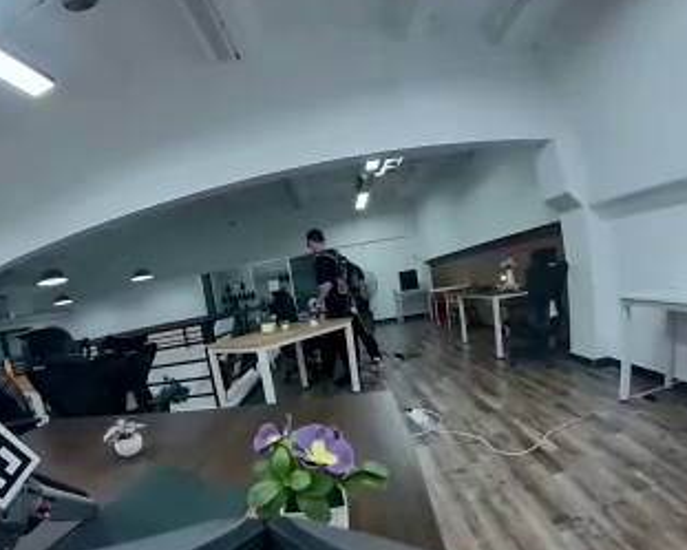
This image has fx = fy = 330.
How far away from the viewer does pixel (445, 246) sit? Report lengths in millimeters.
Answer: Somewhere near 5709 millimeters.
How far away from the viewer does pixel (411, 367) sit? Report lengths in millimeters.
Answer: Somewhere near 3715 millimeters.
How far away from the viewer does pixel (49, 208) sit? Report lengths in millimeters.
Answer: Somewhere near 2711 millimeters.
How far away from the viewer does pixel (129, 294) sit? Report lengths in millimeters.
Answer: Somewhere near 4708 millimeters.
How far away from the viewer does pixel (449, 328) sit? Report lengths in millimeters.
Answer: Somewhere near 5895 millimeters.
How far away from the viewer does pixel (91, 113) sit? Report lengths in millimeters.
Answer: Somewhere near 2717 millimeters.
